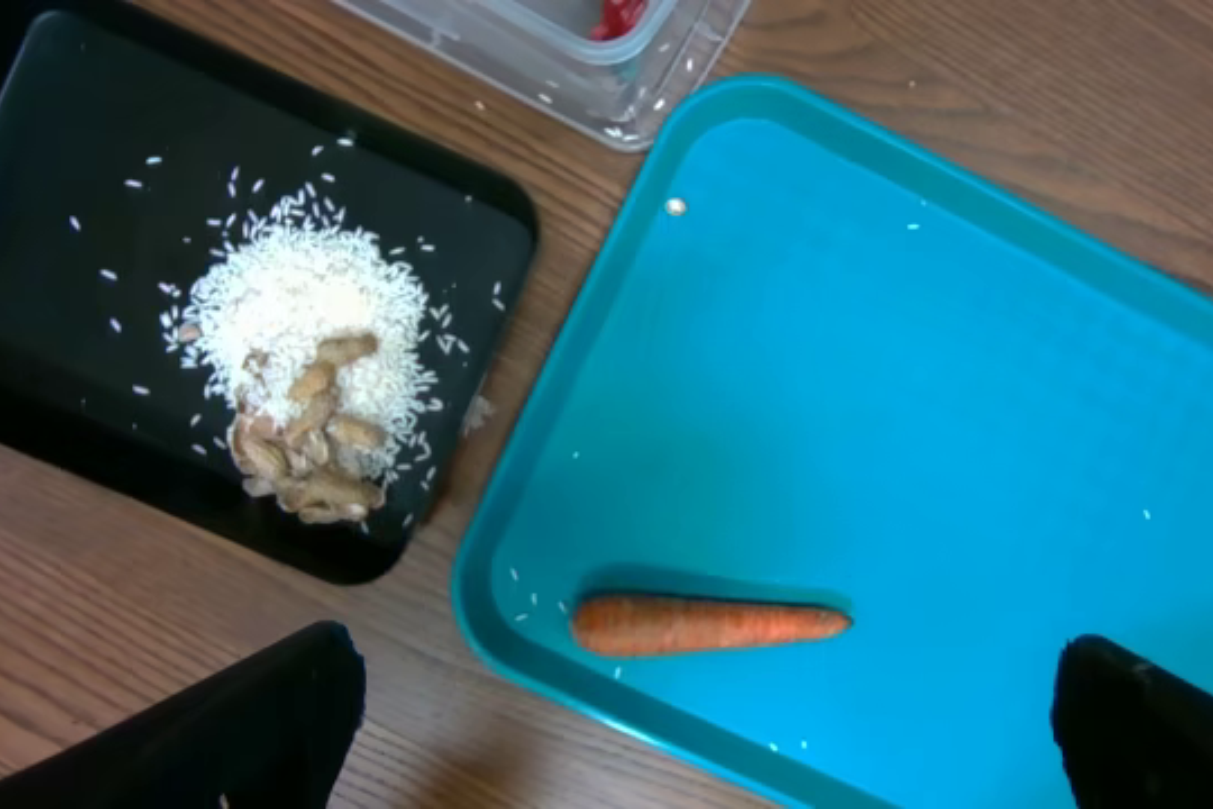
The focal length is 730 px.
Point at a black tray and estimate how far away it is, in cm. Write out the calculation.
Location: (120, 91)
Edges: (116, 488), (287, 80)
Span in pixels = √((287 − 116)² + (488 − 80)²) = 442 px
True span ≈ 20.1 cm
Depth = focal length × true span ÷ span in pixels = 730 × 20.1 ÷ 442 = 33.2 cm
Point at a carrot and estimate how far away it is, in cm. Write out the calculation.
Location: (625, 625)
Edges: (573, 624), (847, 624)
Span in pixels = 847 − 573 = 274 px
True span ≈ 12.7 cm
Depth = focal length × true span ÷ span in pixels = 730 × 12.7 ÷ 274 = 33.8 cm
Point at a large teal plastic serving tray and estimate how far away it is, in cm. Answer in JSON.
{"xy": [890, 412], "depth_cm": 35.2}
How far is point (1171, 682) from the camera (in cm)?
7.8
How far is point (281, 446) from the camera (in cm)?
32.4
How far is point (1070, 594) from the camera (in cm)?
35.9
